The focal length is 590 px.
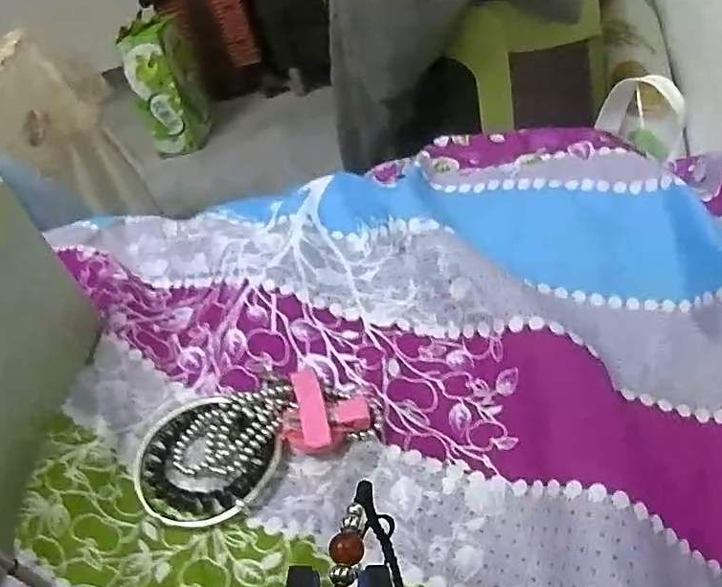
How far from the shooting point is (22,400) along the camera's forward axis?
0.235 m

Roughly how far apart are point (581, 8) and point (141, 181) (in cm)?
70.2

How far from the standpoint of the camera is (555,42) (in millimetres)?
622

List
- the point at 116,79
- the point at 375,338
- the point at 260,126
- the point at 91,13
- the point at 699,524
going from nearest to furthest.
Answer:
the point at 699,524 → the point at 375,338 → the point at 260,126 → the point at 91,13 → the point at 116,79

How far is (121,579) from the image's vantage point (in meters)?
0.187

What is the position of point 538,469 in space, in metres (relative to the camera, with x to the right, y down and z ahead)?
(0.065, 0.062, 0.200)

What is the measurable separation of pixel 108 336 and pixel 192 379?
0.050 m

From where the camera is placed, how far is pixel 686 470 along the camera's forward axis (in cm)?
19.5

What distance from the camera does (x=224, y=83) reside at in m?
1.611

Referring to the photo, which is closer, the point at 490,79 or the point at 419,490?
the point at 419,490

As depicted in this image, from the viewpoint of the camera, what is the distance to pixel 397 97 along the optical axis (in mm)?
686

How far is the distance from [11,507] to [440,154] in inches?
12.24

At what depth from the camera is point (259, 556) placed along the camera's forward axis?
0.198 m

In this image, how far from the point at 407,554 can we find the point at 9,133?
2.364 feet

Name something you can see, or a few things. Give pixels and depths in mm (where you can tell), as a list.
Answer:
- red-bead bracelet [343,578]
- pink clip [319,416]: 226 mm
- patterned cloth [623,463]: 187 mm
- green stool [528,42]: 603 mm

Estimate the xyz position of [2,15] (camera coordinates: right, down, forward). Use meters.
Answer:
(-1.395, -1.239, 1.899)

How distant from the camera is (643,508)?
17.2 centimetres

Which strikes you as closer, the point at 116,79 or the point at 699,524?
the point at 699,524
